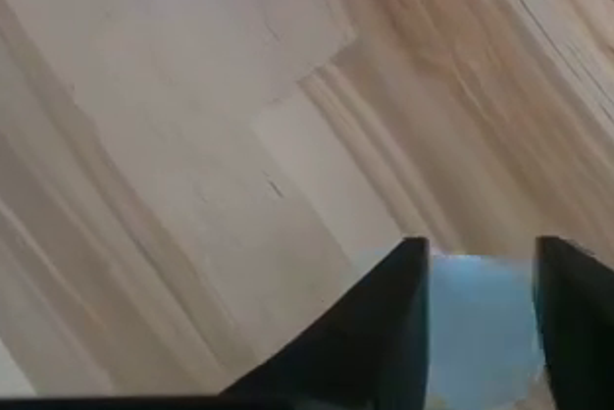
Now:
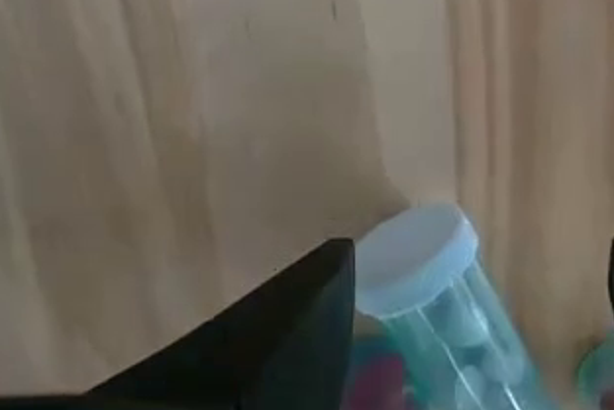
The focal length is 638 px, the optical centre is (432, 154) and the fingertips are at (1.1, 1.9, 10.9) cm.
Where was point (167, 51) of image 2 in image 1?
[191, 281]
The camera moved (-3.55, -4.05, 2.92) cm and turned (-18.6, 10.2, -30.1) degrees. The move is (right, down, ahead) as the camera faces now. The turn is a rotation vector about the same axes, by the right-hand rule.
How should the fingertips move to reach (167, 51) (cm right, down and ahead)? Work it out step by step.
Match in image 1: (191, 281)
Lens distortion: small
Corrected for the turn = (191, 281) rotated by (18.6, -10.2, 30.1) degrees = (68, -104)
Parallax in y = -104 − 51 = -155 px
Pixels from centre = -104 − 154 = -258 px
Depth = (focal length × move down − pixels from centre × move ahead) ÷ parallax = (638 × (-4.05) − (-258) × 2.92) ÷ (-155) = (-2583.9 − (-753.36)) ÷ (-155) = -1830.54 ÷ (-155) = 11.8 cm
Right of the camera = (x − centre x) × depth ÷ focal length = (167 − 432) × 11.8 ÷ 638 = -4.9 cm
Down from the camera = (y − centre y) × depth ÷ focal length = (51 − 154) × 11.8 ÷ 638 = -1.9 cm
Offset = (right, down, depth) − fingertips = (-4.9, -1.9, 11.8) − (1.1, 1.9, 10.9) = (-6.0, -3.8, 0.9) cm
Is that point where the fingertips would close? no
